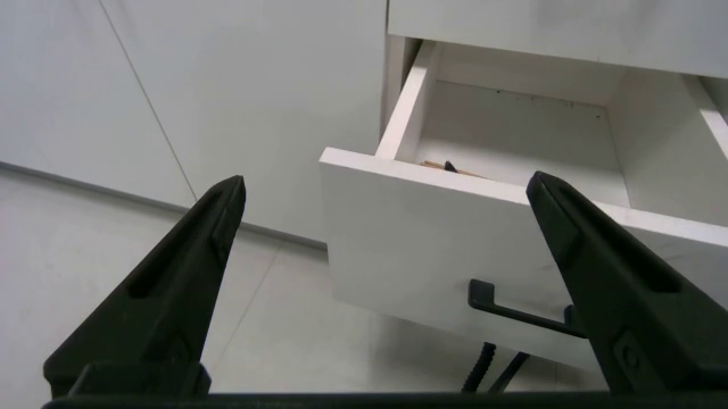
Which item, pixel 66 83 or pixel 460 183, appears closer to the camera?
pixel 460 183

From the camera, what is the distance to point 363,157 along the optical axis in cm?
25.7

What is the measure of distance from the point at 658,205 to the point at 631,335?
43.3cm

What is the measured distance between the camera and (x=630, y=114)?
497 mm

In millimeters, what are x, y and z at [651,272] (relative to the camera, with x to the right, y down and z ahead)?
(66, 15, 84)

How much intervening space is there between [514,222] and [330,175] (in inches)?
5.13

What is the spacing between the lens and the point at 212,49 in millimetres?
470

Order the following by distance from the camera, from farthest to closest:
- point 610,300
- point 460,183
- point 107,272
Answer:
point 107,272 → point 460,183 → point 610,300

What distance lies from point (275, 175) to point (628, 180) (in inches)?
19.70

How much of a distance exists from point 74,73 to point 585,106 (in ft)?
2.60

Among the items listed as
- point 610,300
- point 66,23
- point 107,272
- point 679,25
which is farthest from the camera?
point 107,272

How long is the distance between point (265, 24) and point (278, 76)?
6.3 cm

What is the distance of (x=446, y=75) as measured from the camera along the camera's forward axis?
603mm

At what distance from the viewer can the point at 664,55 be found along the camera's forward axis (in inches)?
13.77

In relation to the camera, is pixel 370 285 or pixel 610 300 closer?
pixel 610 300

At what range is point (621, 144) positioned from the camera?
50.4 cm

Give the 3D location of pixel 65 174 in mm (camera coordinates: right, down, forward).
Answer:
(-638, -68, 785)

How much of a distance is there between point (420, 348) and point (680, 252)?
497 millimetres

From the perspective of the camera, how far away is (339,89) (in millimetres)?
462

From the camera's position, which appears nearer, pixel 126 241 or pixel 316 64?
pixel 316 64

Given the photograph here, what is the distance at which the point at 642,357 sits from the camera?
3.02 inches

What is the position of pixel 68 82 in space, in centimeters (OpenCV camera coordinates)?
(-46.9, -19.7, 58.4)

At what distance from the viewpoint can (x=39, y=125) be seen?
26.96 inches
